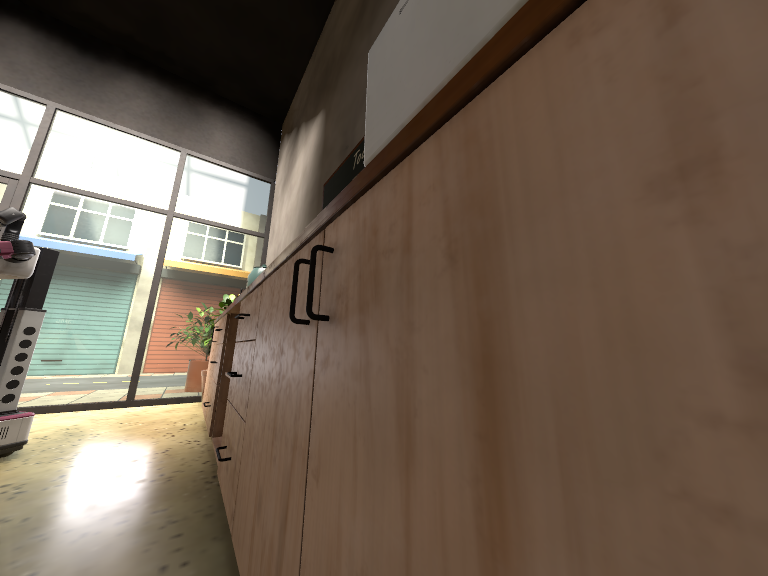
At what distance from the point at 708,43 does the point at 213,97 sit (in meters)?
5.511

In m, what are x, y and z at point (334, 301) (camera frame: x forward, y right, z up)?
(0.441, -0.081, -0.022)

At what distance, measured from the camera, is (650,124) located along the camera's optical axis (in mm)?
144

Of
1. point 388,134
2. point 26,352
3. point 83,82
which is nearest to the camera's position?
point 388,134

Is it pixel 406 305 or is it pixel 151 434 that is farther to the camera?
pixel 151 434

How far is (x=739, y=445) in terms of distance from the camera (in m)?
0.107

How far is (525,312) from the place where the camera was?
184 mm

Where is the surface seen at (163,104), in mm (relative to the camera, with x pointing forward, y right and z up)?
(3672, -2990, 2488)

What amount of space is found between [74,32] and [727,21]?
228.74 inches

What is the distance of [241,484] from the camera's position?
0.783m

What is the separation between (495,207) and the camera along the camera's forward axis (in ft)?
0.707

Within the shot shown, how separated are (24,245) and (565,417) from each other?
2.685m

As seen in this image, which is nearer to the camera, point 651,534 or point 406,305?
point 651,534

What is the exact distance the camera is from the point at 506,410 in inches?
7.26

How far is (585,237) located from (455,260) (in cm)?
9.8

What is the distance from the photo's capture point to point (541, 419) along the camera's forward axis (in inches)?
6.54

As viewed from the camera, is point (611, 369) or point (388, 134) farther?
point (388, 134)

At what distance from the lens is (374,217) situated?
0.373 m

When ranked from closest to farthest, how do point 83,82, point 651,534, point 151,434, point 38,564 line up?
point 651,534, point 38,564, point 151,434, point 83,82

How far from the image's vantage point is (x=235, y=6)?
10.007 feet

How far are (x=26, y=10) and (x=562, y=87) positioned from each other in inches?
231.33

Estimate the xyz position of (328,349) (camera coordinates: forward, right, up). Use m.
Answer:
(0.433, -0.089, -0.098)

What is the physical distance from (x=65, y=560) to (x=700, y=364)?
156.5cm
